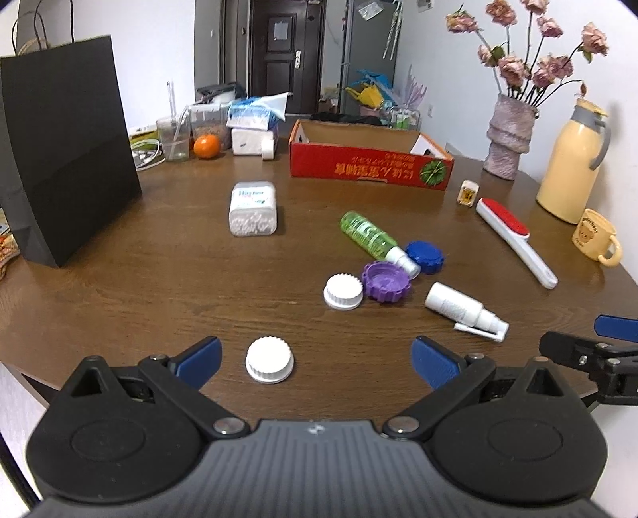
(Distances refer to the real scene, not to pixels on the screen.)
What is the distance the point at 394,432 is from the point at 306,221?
398mm

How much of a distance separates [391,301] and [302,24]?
501.7 centimetres

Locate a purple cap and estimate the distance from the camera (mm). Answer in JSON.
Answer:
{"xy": [386, 281], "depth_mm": 334}

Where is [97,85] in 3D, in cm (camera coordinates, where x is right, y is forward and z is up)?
(-36.3, 32.0, 29.8)

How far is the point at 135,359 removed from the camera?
0.24 meters

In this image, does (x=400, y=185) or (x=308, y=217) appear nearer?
(x=308, y=217)

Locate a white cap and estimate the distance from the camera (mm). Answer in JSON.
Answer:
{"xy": [269, 360], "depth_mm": 237}

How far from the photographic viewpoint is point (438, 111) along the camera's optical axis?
5.625 ft

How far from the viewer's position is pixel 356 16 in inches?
88.40

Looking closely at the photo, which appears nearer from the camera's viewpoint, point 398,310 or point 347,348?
point 347,348

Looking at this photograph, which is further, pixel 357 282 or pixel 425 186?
pixel 425 186

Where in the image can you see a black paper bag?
(68, 155)

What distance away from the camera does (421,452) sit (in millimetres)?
50

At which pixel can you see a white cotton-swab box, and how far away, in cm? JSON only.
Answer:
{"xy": [253, 207], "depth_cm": 38.3}

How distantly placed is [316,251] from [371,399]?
20.7 cm

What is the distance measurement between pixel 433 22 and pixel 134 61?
2.73 m

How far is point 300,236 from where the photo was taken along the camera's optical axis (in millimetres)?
406

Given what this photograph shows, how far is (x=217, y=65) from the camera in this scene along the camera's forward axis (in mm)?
2811

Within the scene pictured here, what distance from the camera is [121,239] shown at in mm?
382

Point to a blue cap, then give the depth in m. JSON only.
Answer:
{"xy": [425, 256], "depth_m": 0.361}

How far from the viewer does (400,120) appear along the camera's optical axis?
1939 mm

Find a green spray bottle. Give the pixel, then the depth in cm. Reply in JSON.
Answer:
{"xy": [369, 235], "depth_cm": 37.1}

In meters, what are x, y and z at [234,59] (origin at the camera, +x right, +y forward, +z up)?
(-1.147, 3.285, 2.844)
